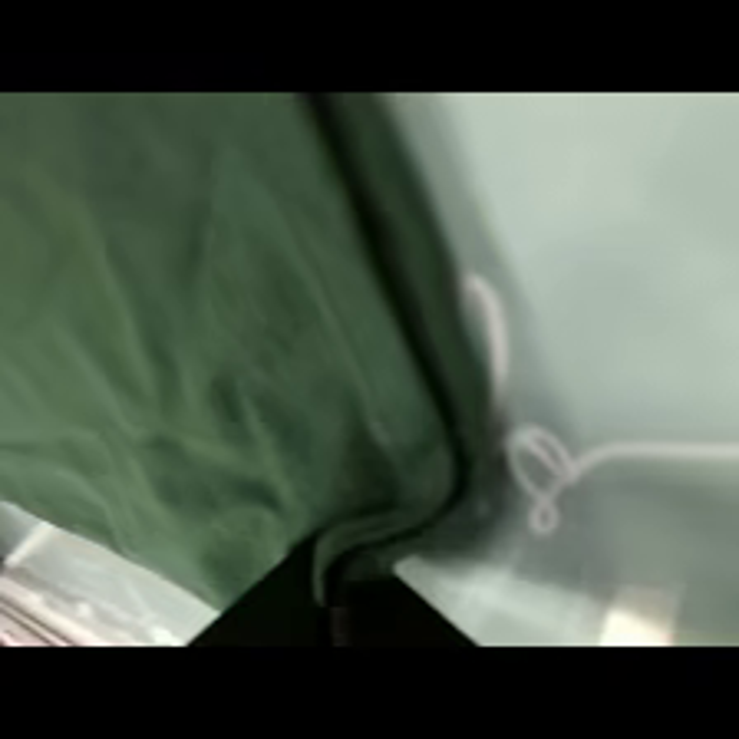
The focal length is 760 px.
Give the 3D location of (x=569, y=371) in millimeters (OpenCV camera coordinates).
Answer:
(38, -6, 117)

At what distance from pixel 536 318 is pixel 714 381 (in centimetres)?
2.6

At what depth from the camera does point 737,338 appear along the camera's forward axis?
9.7 centimetres

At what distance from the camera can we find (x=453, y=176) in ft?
0.361

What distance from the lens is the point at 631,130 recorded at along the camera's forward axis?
3.57 inches

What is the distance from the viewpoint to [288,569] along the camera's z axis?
16.8cm

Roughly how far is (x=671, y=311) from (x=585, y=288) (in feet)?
0.039

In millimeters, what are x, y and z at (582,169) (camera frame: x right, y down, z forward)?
(34, -31, 97)

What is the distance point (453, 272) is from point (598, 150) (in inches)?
1.21

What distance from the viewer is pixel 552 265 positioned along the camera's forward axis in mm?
108

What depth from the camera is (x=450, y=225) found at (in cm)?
11.5

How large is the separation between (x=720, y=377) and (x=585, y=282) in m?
0.022

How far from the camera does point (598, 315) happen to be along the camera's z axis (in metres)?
0.108

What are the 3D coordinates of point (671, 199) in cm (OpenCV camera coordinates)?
(4.3, -2.6, 9.2)

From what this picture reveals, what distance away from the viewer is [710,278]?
0.095 metres

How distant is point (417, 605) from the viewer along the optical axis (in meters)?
0.147
